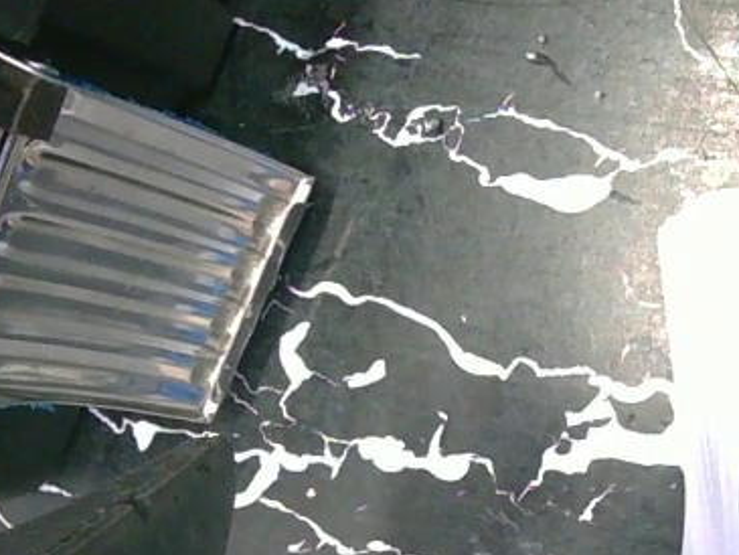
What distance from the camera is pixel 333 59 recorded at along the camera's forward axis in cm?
22.6

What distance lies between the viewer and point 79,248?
18.3 cm

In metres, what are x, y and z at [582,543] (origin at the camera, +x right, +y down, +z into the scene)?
(0.048, 0.061, 0.191)

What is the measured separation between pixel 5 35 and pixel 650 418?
14.2 centimetres

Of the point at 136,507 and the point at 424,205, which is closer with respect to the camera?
the point at 136,507

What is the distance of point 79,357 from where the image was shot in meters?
0.192

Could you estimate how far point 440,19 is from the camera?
0.705ft

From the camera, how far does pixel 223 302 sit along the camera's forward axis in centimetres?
21.1

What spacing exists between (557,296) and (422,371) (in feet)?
0.124

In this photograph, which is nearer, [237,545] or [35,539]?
[35,539]

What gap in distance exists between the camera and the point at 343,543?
0.710 feet

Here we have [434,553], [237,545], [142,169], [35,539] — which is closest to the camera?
[35,539]

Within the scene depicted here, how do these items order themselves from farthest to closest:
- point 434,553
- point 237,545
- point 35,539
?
point 237,545 → point 434,553 → point 35,539

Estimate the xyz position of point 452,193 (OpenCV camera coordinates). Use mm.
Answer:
(20, -20, 211)

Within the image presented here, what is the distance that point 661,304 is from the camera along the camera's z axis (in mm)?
188

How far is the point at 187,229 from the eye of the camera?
19.9 cm

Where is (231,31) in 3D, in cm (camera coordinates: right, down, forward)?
(-3.4, -6.3, 23.9)

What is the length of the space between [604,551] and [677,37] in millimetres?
116

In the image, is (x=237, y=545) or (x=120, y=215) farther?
(x=237, y=545)

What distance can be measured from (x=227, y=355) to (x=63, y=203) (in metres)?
0.057

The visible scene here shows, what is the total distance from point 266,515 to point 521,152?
111 millimetres

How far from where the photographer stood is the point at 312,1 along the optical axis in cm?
23.0
